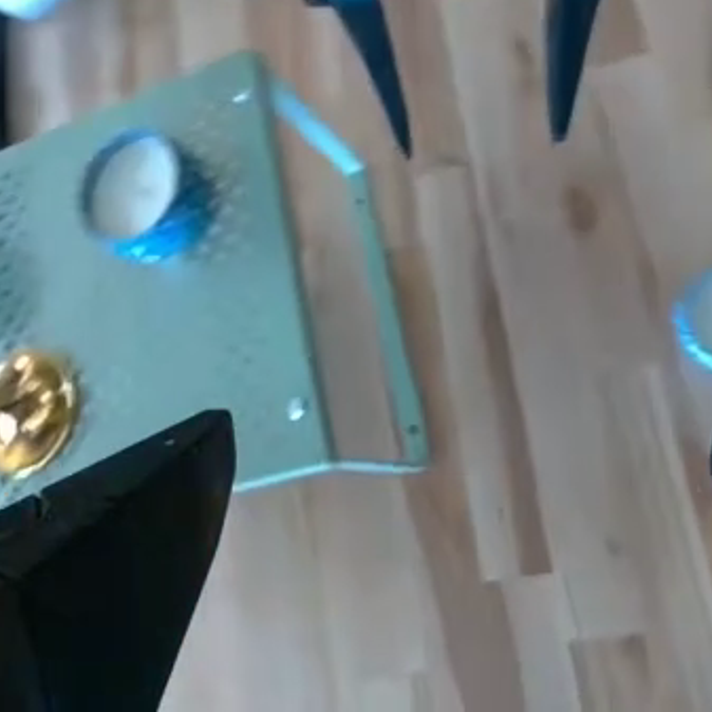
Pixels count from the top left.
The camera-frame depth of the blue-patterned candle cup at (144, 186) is 13.4 inches.
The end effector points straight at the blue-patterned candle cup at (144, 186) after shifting 5.7 inches to the left and 0.4 inches up.
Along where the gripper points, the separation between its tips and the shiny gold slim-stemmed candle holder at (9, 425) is 8.7 inches.
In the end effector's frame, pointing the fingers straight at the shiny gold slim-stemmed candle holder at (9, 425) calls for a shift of 8.8 inches to the left and 4.3 inches down.
